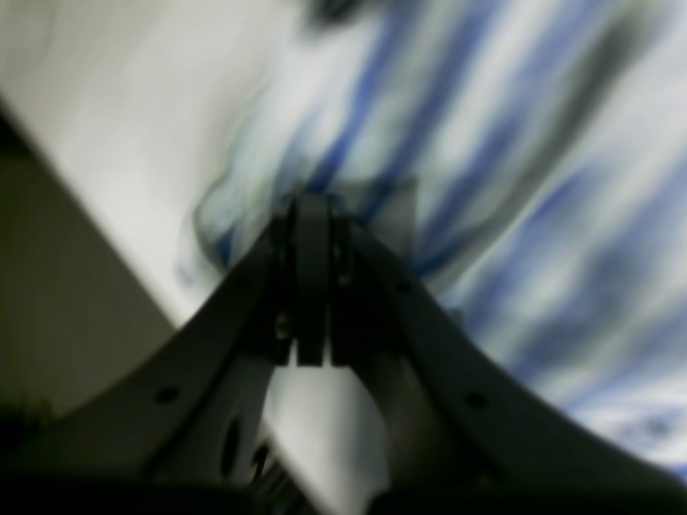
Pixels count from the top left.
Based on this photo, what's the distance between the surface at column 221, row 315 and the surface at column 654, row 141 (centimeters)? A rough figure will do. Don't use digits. thirteen centimetres
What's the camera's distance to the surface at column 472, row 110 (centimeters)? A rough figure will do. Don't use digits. twelve centimetres
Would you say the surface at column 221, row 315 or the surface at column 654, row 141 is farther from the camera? the surface at column 654, row 141
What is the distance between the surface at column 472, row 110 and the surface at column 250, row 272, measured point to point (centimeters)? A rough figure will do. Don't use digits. eight centimetres
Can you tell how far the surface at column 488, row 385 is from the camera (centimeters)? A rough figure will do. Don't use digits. six centimetres
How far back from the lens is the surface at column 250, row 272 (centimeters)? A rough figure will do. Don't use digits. nine centimetres
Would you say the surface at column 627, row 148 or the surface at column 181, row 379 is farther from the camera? the surface at column 627, row 148
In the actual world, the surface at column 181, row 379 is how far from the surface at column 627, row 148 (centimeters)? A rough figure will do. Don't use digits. thirteen centimetres
